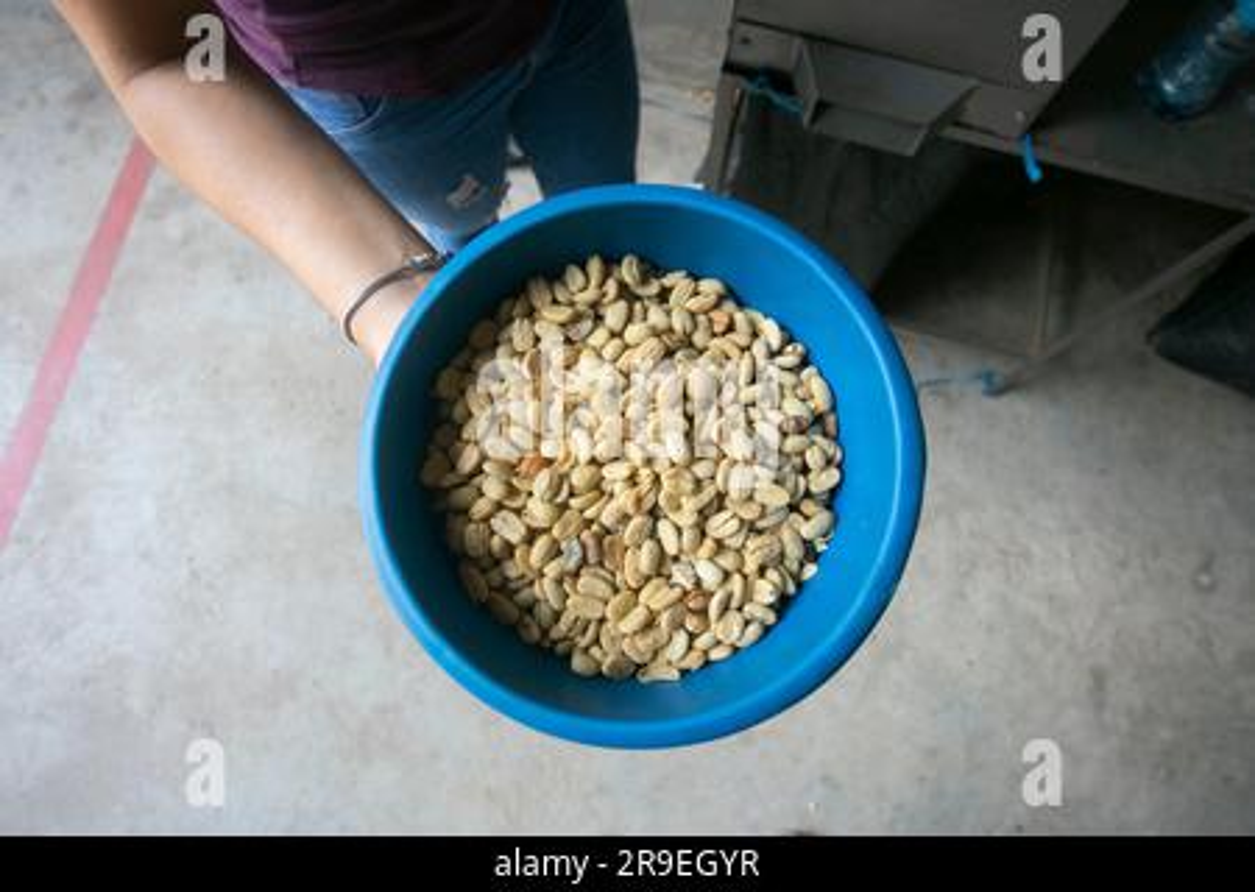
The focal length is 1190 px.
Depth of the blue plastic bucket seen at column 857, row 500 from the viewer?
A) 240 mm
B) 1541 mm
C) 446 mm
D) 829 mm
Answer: C)
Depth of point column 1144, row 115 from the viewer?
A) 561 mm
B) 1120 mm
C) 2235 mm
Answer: A)
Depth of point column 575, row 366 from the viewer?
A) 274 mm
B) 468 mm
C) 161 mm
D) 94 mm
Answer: B)
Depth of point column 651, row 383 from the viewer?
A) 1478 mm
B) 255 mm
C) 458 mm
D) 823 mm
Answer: C)
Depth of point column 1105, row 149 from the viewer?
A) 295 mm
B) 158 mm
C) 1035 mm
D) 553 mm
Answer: D)
